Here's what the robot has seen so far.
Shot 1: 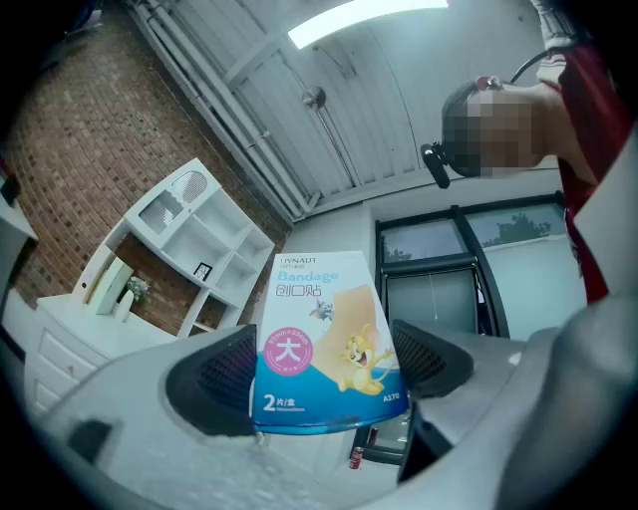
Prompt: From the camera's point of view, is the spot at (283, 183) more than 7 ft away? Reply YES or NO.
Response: NO

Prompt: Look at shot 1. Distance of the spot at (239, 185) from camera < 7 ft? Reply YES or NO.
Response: YES

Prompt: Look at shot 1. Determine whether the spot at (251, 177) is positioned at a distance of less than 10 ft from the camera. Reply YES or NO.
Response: YES

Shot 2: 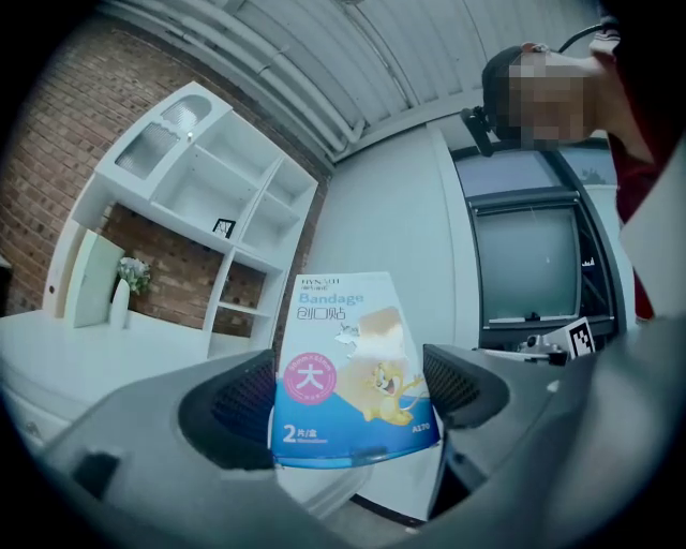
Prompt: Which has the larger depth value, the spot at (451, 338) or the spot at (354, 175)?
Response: the spot at (354, 175)

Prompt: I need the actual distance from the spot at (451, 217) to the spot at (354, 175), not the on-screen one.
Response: 3.3 ft

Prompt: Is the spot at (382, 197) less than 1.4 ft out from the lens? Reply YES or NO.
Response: NO

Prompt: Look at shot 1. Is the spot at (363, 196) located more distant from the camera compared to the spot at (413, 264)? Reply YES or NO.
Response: YES

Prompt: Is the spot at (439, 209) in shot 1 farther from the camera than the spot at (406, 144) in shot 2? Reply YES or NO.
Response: YES

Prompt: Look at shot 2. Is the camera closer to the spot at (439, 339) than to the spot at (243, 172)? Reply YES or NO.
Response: YES

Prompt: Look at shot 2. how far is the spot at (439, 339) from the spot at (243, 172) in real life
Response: 4.6 ft

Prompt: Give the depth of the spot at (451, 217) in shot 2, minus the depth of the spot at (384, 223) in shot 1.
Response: -3.5 ft

